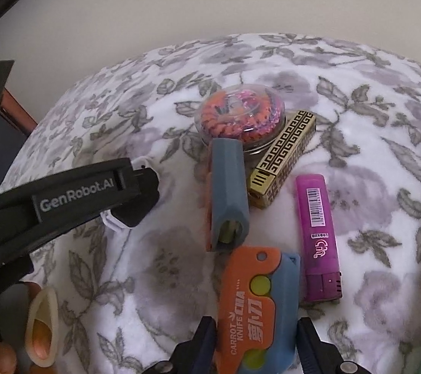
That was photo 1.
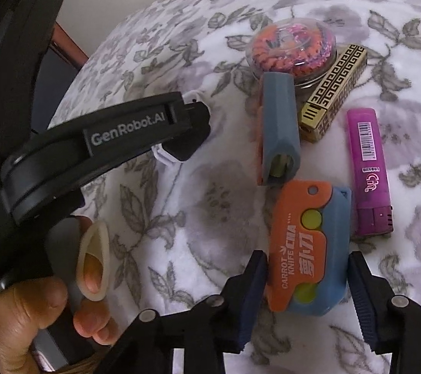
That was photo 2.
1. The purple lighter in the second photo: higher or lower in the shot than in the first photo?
higher
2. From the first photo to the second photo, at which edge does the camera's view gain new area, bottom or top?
bottom
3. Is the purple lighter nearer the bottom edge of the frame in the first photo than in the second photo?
yes
